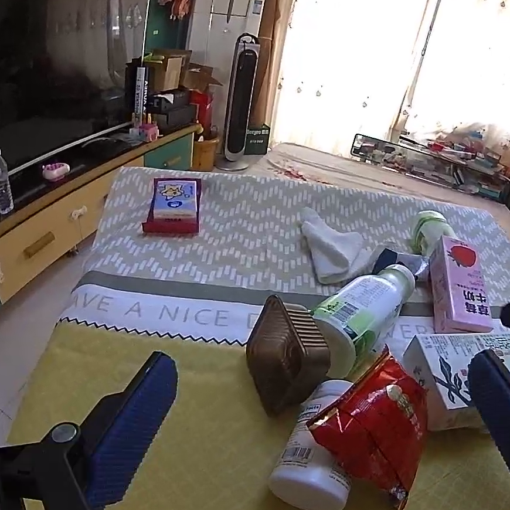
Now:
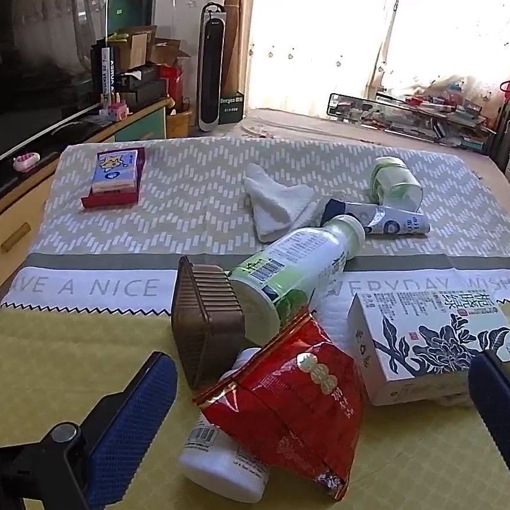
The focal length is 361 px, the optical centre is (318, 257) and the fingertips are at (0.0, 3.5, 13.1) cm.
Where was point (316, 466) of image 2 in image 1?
[391, 480]
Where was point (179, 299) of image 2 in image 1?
[260, 332]
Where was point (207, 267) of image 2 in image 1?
[293, 306]
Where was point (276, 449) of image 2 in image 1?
[366, 464]
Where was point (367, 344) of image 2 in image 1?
[427, 379]
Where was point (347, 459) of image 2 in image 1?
[412, 475]
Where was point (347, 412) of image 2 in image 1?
[418, 435]
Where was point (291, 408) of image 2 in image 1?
[381, 430]
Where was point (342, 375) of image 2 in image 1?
[417, 404]
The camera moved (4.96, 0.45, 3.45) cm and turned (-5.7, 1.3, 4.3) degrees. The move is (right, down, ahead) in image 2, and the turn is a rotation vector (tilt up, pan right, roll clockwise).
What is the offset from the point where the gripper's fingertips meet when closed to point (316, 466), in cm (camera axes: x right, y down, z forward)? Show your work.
Match in image 1: (391, 480)
Lens distortion: too large to triangulate
Estimated depth ≈ 16.2 cm
Right of the camera ≈ -0.1 cm
Down from the camera ≈ 10.6 cm
Offset = (right, down, depth) − fingertips = (-0.1, 10.6, 16.2) − (0.0, 3.5, 13.1) = (-0.1, 7.1, 3.1) cm
Is that point where the fingertips would close? no
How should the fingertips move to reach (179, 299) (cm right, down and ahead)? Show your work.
Match in image 1: (260, 332)
Lens distortion: too large to triangulate
Estimated depth ≈ 22.9 cm
Right of the camera ≈ -9.3 cm
Down from the camera ≈ 2.8 cm
Offset = (right, down, depth) − fingertips = (-9.3, 2.8, 22.9) − (0.0, 3.5, 13.1) = (-9.3, -0.7, 9.8) cm
Is that point where the fingertips would close? no
